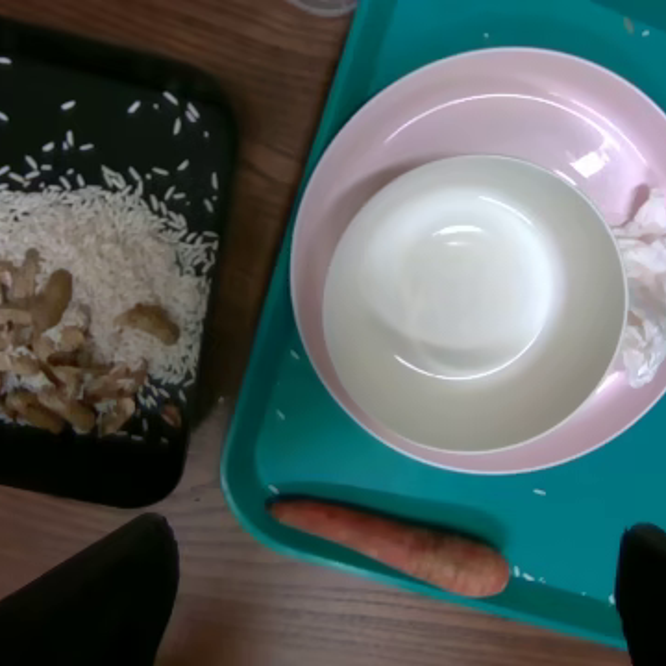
The white bowl at [474, 304] stays where it is. Does the pale plate at [359, 150] need to be moved left or right to reach it? Answer in JSON. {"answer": "right"}
To head to the pale plate at [359, 150], should the carrot move down or up in the image? Answer in JSON. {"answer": "up"}
Regarding the picture, is the white bowl at [474, 304] down or up from the carrot? Answer in JSON. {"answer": "up"}
